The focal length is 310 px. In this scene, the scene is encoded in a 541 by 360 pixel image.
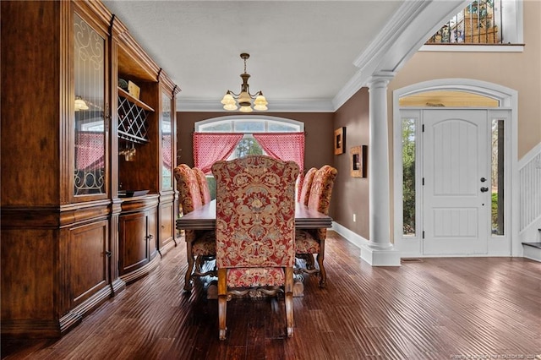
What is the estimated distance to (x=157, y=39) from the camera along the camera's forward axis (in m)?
3.36

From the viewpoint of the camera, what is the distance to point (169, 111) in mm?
4629

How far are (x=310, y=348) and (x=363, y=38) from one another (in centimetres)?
304

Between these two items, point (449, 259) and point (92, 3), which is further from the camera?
point (449, 259)

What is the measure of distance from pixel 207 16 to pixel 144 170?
6.77ft

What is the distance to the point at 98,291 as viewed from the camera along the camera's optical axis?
2.54 m

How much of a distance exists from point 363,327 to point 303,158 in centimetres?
438

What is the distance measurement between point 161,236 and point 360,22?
11.2 ft

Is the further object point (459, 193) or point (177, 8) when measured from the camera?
point (459, 193)

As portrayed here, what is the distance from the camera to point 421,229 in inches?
163

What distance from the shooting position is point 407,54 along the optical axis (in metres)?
3.34

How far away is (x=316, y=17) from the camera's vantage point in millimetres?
2896

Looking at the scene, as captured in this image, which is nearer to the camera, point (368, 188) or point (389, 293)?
point (389, 293)

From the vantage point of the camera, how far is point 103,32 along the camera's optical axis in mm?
2646

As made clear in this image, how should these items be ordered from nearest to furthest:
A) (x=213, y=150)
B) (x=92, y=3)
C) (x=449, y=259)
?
(x=92, y=3) → (x=449, y=259) → (x=213, y=150)

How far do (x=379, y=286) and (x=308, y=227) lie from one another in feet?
4.08

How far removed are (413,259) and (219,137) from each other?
4.08 meters

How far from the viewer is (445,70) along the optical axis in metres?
4.17

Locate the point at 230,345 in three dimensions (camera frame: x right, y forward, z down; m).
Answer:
(-0.25, 1.91, 1.03)

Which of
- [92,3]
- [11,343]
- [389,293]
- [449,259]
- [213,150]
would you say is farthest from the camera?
[213,150]

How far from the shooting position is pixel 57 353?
1.83 meters

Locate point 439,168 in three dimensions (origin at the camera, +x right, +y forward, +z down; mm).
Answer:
(2276, 4129, -153)

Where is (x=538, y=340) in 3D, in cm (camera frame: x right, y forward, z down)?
(171, 196, 102)
